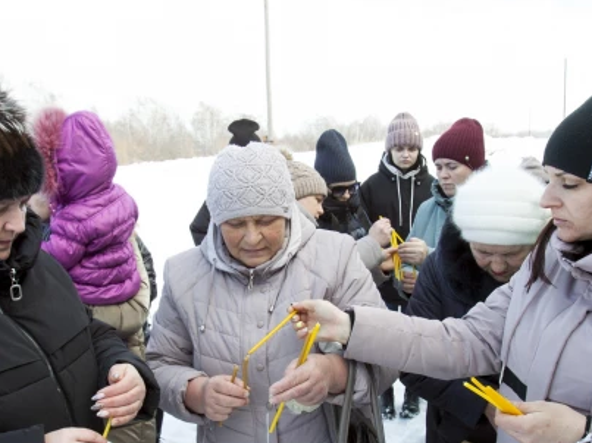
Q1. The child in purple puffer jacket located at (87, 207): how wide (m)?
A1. 0.26

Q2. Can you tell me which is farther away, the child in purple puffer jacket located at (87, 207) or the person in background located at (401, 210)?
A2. person in background

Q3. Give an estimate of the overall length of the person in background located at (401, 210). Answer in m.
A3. 1.52

